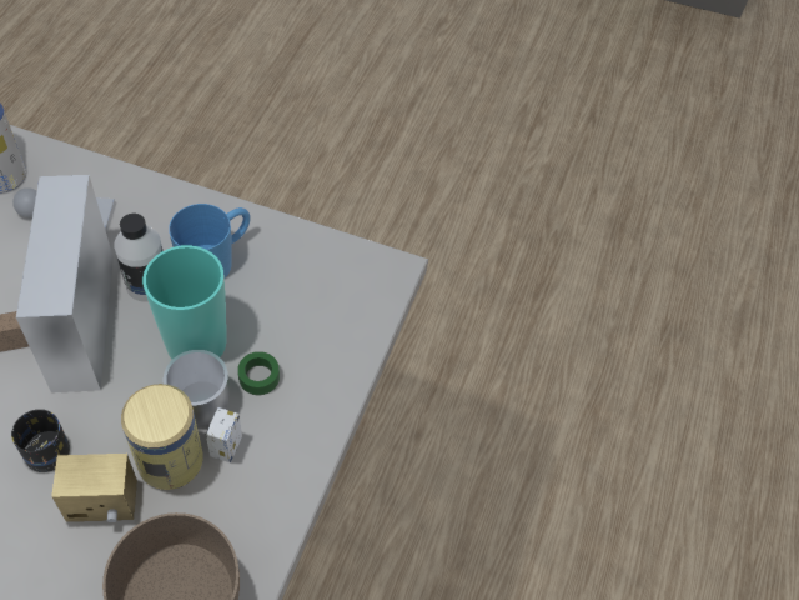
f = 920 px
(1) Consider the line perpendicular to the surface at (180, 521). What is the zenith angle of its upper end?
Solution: 87°.
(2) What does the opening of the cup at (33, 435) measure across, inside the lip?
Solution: 49 millimeters.
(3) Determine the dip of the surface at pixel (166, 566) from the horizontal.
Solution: 0°.
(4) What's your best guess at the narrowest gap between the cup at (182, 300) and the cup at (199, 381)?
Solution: 8 millimeters.
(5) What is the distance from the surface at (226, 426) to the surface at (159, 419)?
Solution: 86 millimeters.
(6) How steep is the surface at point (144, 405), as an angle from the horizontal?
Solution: 0°.
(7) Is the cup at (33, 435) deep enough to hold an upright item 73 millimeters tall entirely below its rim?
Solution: No.
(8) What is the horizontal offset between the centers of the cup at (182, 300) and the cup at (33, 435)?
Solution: 215 millimeters.
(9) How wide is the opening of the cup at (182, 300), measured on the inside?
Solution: 83 millimeters.
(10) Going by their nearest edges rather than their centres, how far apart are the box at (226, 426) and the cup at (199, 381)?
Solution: 8 millimeters.
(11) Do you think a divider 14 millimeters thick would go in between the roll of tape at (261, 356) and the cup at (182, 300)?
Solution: Yes.
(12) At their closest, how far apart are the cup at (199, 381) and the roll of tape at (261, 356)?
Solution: 17 millimeters.
